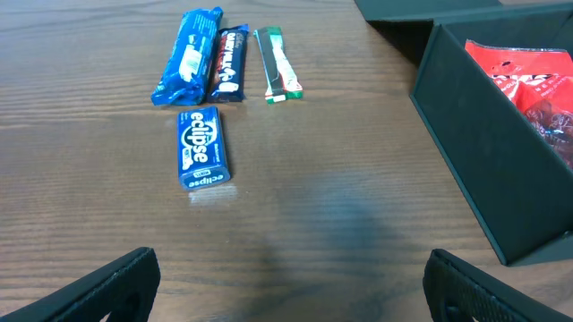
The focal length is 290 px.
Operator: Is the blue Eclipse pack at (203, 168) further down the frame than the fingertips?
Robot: no
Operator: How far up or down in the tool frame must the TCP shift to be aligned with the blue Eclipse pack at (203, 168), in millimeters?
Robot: down: 36 mm
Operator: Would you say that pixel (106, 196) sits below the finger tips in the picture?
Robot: no
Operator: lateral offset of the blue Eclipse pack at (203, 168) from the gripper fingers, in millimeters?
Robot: left: 68 mm
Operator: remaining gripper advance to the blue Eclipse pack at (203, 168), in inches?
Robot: approx. 5.4 in
